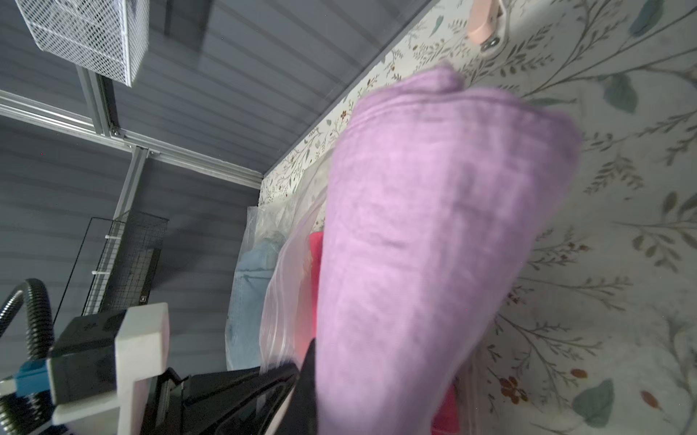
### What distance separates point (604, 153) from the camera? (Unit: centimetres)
Depth: 18.3 centimetres.

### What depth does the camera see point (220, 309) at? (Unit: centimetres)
That's 78.3 centimetres.

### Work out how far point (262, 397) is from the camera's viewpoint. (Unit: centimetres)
Point (262, 397) sits about 18.5 centimetres away.

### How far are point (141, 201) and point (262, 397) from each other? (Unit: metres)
Close to 0.766 metres.

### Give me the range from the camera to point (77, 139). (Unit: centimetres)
That's 66.3 centimetres.

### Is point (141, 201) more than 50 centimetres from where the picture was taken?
yes

